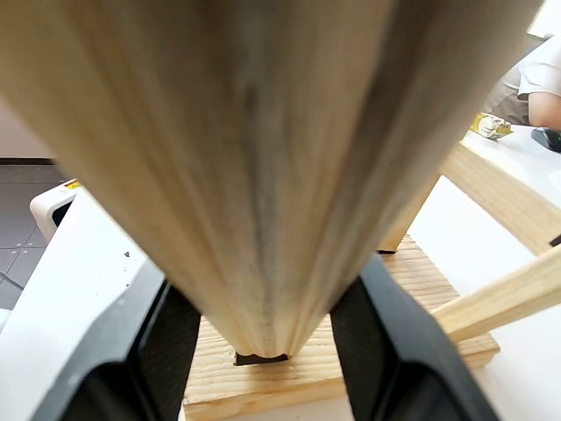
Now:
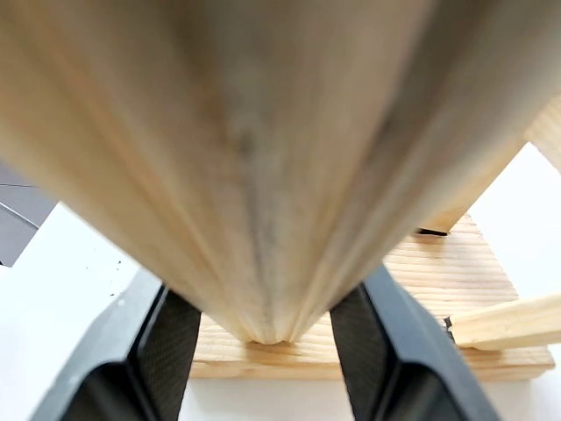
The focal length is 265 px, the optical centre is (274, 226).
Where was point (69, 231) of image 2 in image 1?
[64, 267]
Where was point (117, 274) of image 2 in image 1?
hidden
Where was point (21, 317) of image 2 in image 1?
[32, 348]
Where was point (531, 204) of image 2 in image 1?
[428, 213]
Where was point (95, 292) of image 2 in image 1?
hidden
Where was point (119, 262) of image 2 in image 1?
[123, 288]
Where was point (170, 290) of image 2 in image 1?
on the gripper
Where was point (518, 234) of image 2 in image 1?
[424, 233]
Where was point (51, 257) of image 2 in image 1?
[50, 291]
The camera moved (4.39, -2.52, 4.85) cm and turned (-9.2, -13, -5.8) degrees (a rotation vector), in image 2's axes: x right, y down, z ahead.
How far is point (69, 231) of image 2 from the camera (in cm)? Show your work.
In image 1: (64, 267)
Lens distortion: small
Without the rotation = (64, 267) rotated by (9.2, 13, 5.8) degrees = (148, 206)
Disparity in x = 148 − 69 = 79 px
Pixels from centre = 148 − 274 = -126 px
Depth = (focal length × move right − pixels from centre × move ahead) ÷ disparity = (265 × 4.39 − (-126) × 4.85) ÷ 79 = (1163.35 − (-611.1)) ÷ 79 = 1774.45 ÷ 79 = 22.5 cm
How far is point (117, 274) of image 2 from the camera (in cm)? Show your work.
In image 1: hidden, so can't triangulate
Depth ≈ 20.2 cm
